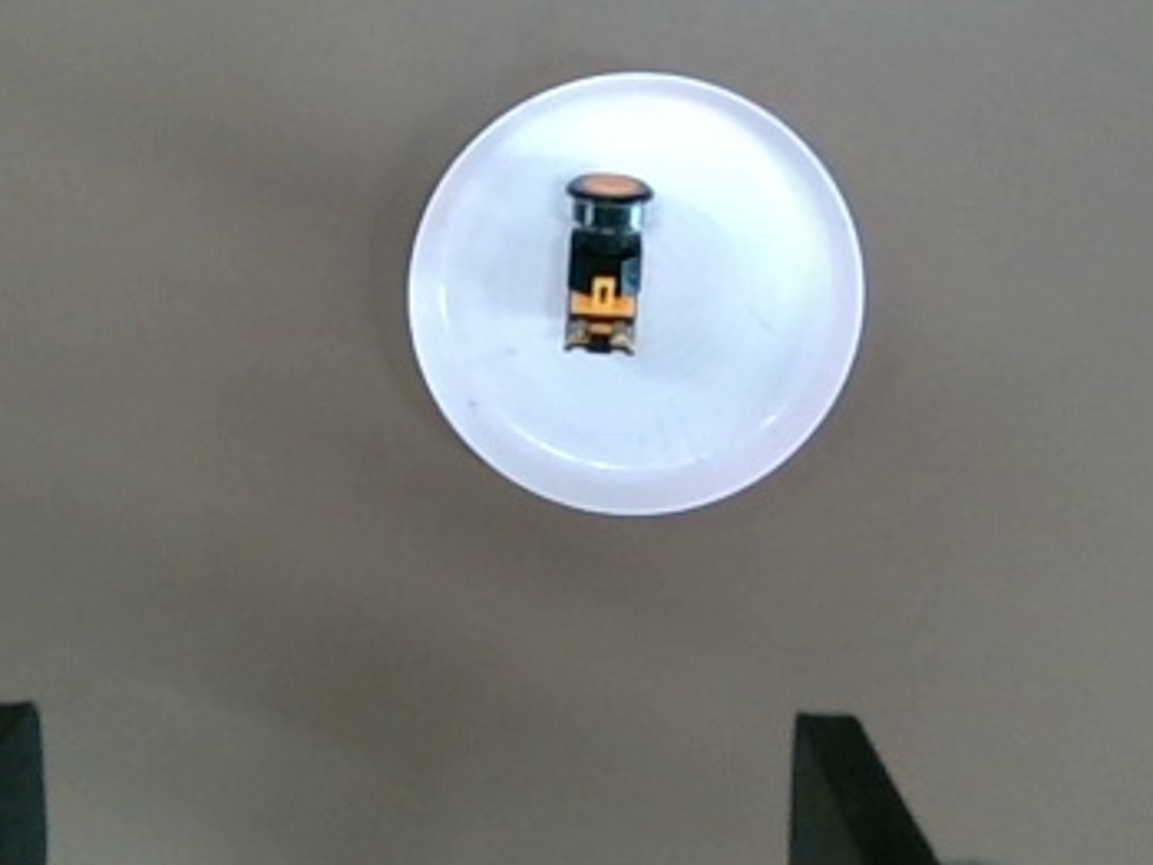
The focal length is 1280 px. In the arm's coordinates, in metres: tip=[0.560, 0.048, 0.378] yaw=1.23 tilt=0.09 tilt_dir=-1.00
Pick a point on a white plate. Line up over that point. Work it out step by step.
White plate: pixel (751, 308)
Spot straight below the gripper: (529, 251)
Error right in the image ≈ 0.093 m
Error up in the image ≈ -0.024 m
Image right, in the arm's axes = (cos(yaw), sin(yaw)) = (cos(1.23), sin(1.23)) = (0.334, 0.942)
Image up, in the arm's axes = (-sin(yaw), cos(yaw)) = (-0.942, 0.334)
Move = error right · image right + error up · image up = 0.093 · (0.334, 0.942) + (-0.024) · (-0.942, 0.334) = (0.054, 0.080) m
New position = tip + move = (0.560, 0.048) + (0.054, 0.080) = (0.614, 0.128) m
Length of the move = √(0.054² + 0.080²) = 0.097 m
Already lined up (within 0.02 m)? 0.097 ≥ 0.02, so no
